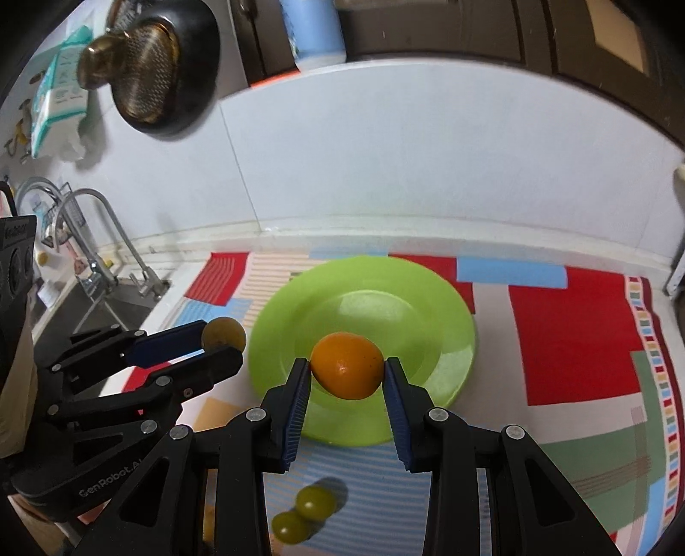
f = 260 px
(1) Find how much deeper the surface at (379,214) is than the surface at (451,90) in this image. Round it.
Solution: ~13 centimetres
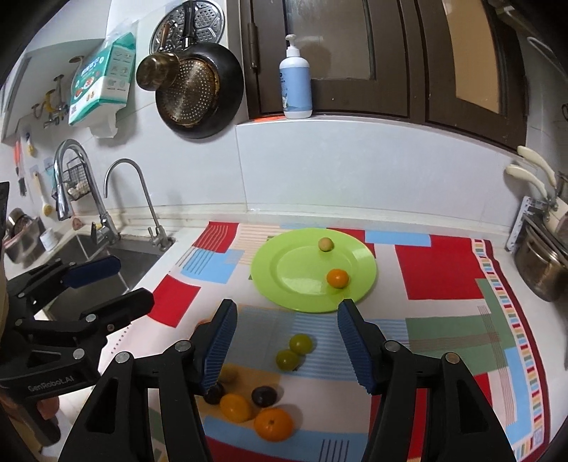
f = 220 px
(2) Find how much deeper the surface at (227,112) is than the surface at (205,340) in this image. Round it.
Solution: ~28 centimetres
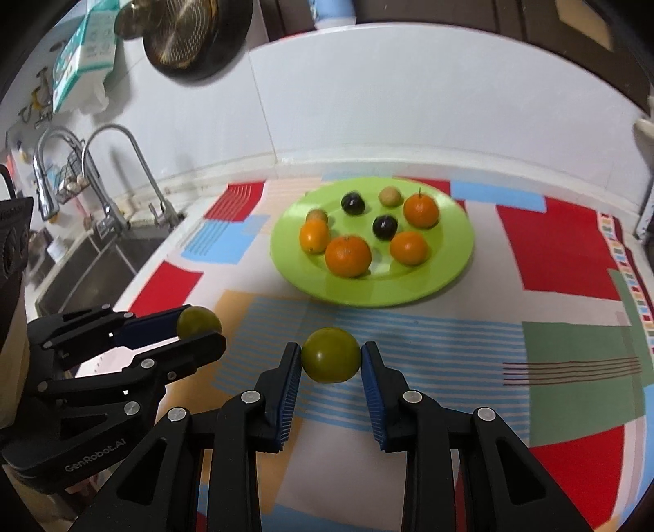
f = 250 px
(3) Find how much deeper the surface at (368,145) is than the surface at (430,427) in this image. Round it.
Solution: ~27 centimetres
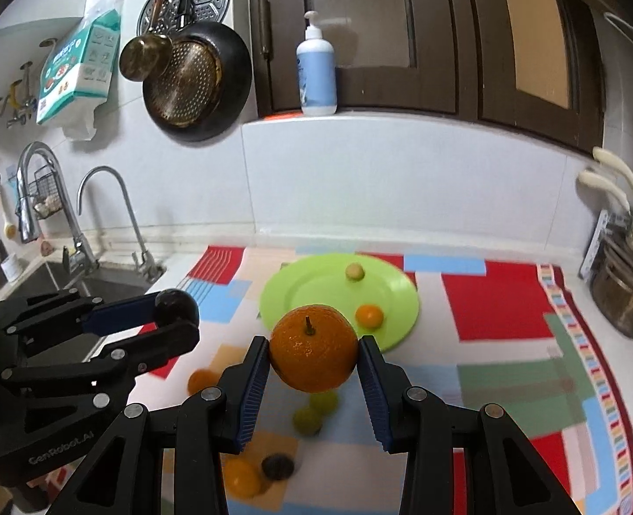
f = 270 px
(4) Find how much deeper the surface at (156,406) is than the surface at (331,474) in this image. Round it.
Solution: ~5 centimetres
